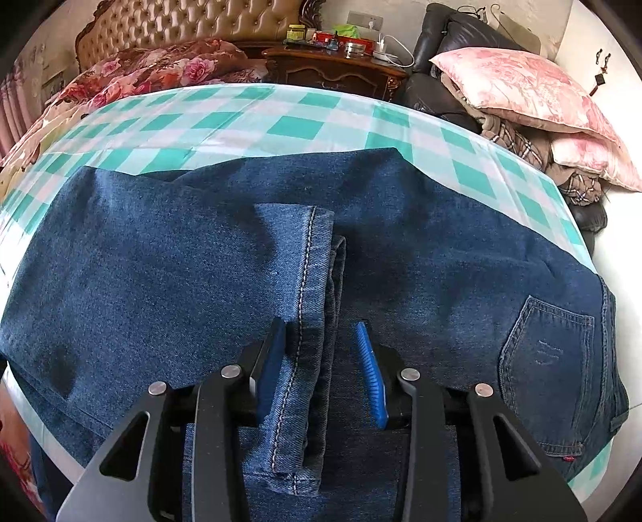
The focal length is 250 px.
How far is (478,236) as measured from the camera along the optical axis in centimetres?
16.9

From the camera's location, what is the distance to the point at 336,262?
135 millimetres

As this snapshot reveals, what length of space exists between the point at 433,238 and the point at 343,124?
20.1cm

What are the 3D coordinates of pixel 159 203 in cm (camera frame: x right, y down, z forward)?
(-11.5, -4.4, 14.3)

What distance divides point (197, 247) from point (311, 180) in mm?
91

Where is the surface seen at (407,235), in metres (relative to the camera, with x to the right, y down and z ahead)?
(0.059, -0.022, 0.164)

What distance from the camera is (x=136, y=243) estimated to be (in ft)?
0.45

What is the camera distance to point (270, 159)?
18.0 cm

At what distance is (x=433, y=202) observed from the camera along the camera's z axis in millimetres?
183

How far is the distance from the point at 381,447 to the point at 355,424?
0.02 m

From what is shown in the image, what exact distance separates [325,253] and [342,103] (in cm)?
31.5

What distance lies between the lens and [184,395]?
2.65 inches

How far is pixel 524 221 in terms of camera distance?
0.733 feet

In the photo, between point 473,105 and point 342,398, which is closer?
point 342,398

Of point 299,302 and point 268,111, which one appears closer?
point 299,302

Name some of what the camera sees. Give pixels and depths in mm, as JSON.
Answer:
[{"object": "pants", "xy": [168, 281], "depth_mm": 126}, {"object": "checked tablecloth", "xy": [257, 117], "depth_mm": 273}]

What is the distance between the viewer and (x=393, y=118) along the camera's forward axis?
31.0 cm

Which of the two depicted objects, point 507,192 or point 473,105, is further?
point 473,105
